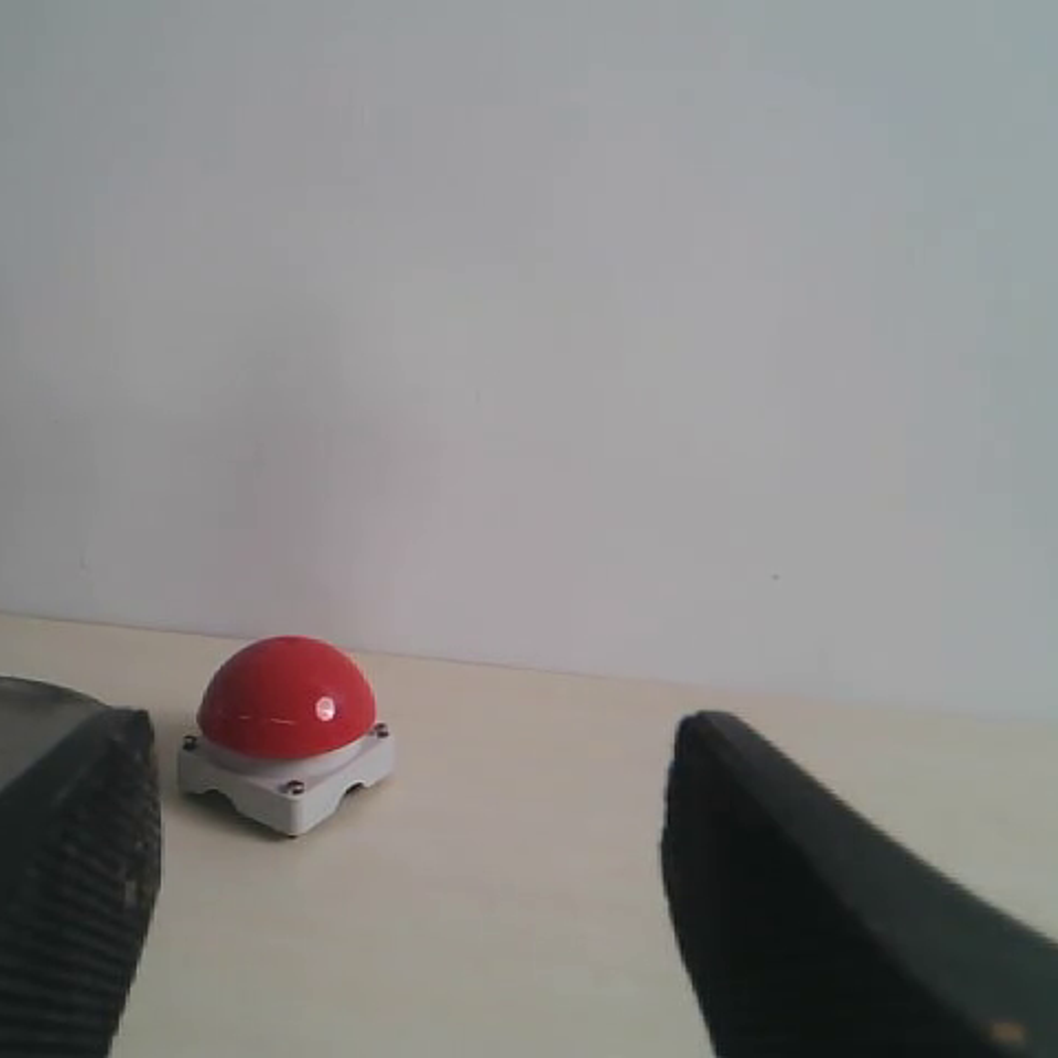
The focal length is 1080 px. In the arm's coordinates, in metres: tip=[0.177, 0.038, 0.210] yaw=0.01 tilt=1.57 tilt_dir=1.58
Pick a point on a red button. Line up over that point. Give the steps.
Red button: pixel (287, 699)
Spot straight below the gripper: below the picture
Offset right in the picture ≈ -0.053 m
Offset up in the picture ≈ 0.357 m
Picture right, in the arm's axes = (cos(yaw), sin(yaw)) = (cos(0.01), sin(0.01)) = (1.000, 0.010)
Picture up, in the arm's axes = (-sin(yaw), cos(yaw)) = (-0.010, 1.000)
Move = offset right · picture right + offset up · picture up = -0.053 · (1.000, 0.010) + 0.357 · (-0.010, 1.000) = (-0.057, 0.356) m
Target = tip + move = (0.177, 0.038) + (-0.057, 0.356) = (0.120, 0.394) m
Distance to move = √((-0.057)² + 0.356²) = 0.361 m
Lined up to begin with (within 0.02 m)? 0.361 ≥ 0.02, so no
